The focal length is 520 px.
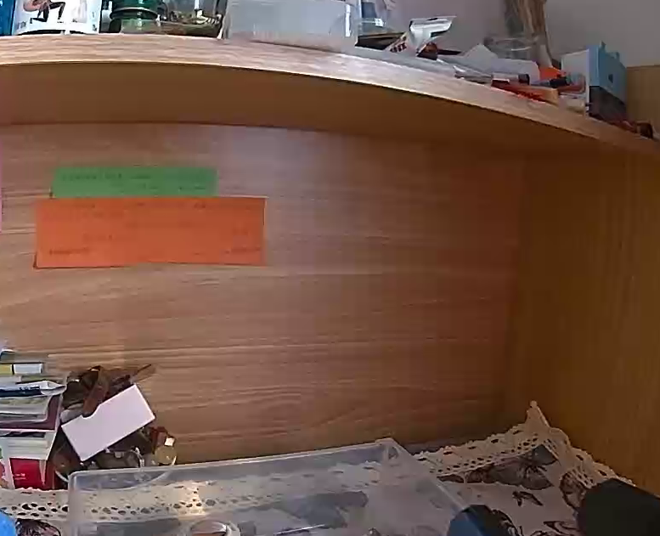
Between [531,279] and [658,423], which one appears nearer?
[658,423]

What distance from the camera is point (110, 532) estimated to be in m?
0.335

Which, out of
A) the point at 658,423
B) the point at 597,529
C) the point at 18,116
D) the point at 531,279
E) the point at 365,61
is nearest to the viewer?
the point at 597,529

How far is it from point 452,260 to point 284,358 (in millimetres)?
215

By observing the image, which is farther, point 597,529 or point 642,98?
point 642,98

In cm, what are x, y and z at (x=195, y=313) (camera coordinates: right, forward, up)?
(-12.3, 46.8, -4.0)

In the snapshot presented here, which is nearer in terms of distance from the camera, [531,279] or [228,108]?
[228,108]

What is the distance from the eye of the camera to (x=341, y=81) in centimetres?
27.1

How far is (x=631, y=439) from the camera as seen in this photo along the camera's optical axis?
43.1cm

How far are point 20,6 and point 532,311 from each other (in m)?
0.565

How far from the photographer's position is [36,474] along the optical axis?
0.319 metres

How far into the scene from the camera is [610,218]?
1.554 feet

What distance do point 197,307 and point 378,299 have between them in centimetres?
18.8

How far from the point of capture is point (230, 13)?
0.741 ft

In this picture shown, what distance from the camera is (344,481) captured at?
0.405 metres

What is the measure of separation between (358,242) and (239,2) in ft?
1.062

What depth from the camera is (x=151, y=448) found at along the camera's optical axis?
0.408m

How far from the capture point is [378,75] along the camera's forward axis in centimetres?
27.2

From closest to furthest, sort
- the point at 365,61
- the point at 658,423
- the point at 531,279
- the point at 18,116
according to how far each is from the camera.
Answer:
the point at 365,61 < the point at 18,116 < the point at 658,423 < the point at 531,279

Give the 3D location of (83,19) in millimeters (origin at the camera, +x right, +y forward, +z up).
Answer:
(-123, 237, 141)

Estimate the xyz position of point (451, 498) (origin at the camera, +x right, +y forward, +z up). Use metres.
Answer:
(0.089, 0.329, -0.153)

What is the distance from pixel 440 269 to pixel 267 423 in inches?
9.80

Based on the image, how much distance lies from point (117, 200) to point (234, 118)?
0.123 m
